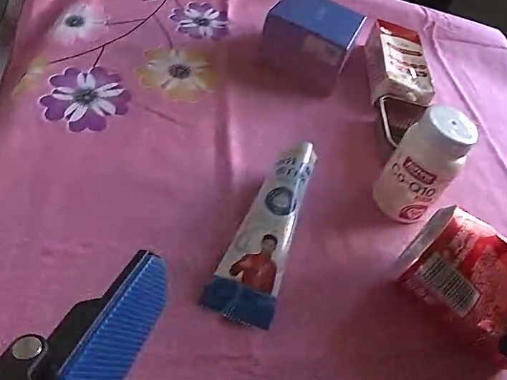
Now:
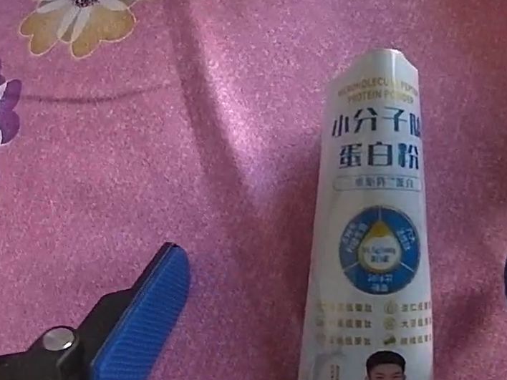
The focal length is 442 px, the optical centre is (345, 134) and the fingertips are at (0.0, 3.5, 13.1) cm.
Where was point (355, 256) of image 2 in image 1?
[272, 200]
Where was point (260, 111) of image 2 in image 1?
[246, 156]
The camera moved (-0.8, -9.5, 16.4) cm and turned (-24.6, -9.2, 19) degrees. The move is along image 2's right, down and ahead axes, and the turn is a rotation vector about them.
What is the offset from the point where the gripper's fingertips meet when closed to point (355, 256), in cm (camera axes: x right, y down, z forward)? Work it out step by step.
In image 1: (272, 200)
Lens distortion: small
With the camera's turn undone = (272, 200) rotated by (24.6, 9.2, -19) degrees = (336, 19)
Disparity in y = 19 − 256 = -237 px
Pixels from centre = 19 − 134 = -115 px
Depth = (focal length × move down − pixels from centre × move ahead) ÷ disparity = (442 × (-9.5) − (-115) × 16.4) ÷ (-237) = (-4199 − (-1886)) ÷ (-237) = -2313 ÷ (-237) = 9.8 cm
Right of the camera = (x − centre x) × depth ÷ focal length = (355 − 345) × 9.8 ÷ 442 = 0.2 cm
Down from the camera = (y − centre y) × depth ÷ focal length = (256 − 134) × 9.8 ÷ 442 = 2.7 cm
From the fingertips = (right, down, depth) − fingertips = (0.2, 2.7, 9.8) − (0.0, 3.5, 13.1) = (0.2, -0.8, -3.3) cm
Between the fingers? maybe
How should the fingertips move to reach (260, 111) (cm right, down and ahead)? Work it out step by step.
In image 1: (246, 156)
Lens distortion: small
With the camera's turn undone = (246, 156) rotated by (24.6, 9.2, -19) degrees = (295, -16)
Disparity in y = -16 − 111 = -127 px
Pixels from centre = -16 − 134 = -150 px
Depth = (focal length × move down − pixels from centre × move ahead) ÷ disparity = (442 × (-9.5) − (-150) × 16.4) ÷ (-127) = (-4199 − (-2460)) ÷ (-127) = -1739 ÷ (-127) = 13.7 cm
Right of the camera = (x − centre x) × depth ÷ focal length = (260 − 345) × 13.7 ÷ 442 = -2.6 cm
Down from the camera = (y − centre y) × depth ÷ focal length = (111 − 134) × 13.7 ÷ 442 = -0.7 cm
From the fingertips = (right, down, depth) − fingertips = (-2.6, -0.7, 13.7) − (0.0, 3.5, 13.1) = (-2.6, -4.2, 0.6) cm
Between the fingers? no
